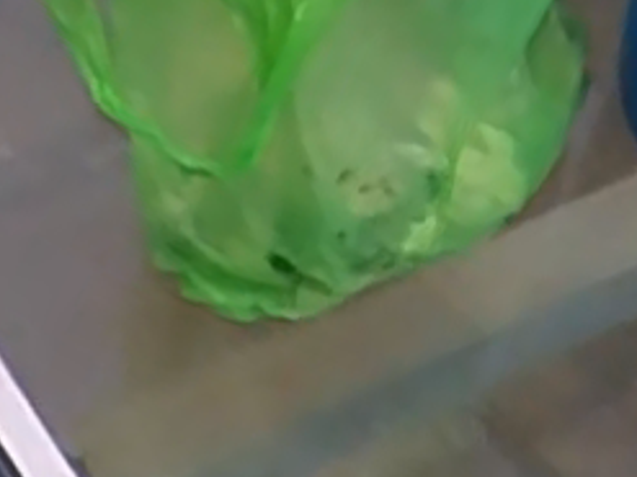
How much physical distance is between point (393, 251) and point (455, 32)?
0.117 metres

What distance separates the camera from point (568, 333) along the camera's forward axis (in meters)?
1.490

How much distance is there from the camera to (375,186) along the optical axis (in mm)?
611

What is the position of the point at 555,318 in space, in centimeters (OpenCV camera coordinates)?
(24.1, 8.1, 150.6)

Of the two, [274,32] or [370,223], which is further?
[370,223]

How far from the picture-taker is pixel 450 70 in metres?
0.582

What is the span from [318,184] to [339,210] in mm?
19

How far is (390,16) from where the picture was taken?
0.567 meters

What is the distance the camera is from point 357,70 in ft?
1.951

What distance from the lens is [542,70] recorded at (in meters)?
0.745

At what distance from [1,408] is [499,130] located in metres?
0.257

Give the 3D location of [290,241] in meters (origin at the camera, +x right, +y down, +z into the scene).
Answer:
(-0.012, 0.001, 0.637)

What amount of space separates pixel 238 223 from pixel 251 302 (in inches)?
1.57

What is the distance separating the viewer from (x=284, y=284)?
2.181 ft

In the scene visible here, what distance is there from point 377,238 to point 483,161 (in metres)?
0.071

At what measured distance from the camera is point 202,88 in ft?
2.419

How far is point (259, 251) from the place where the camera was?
0.654 m

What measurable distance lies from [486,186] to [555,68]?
0.355 feet

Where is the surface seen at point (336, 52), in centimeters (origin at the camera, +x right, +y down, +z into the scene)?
(0.7, -7.5, 58.9)
